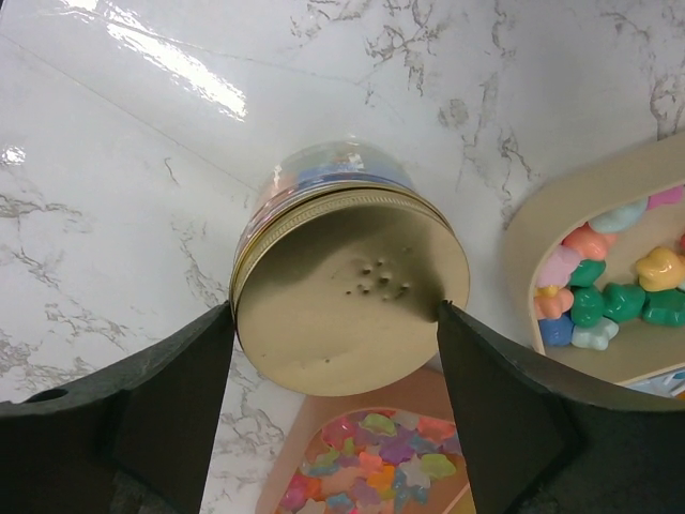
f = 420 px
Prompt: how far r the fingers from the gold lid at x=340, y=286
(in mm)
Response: 18 mm

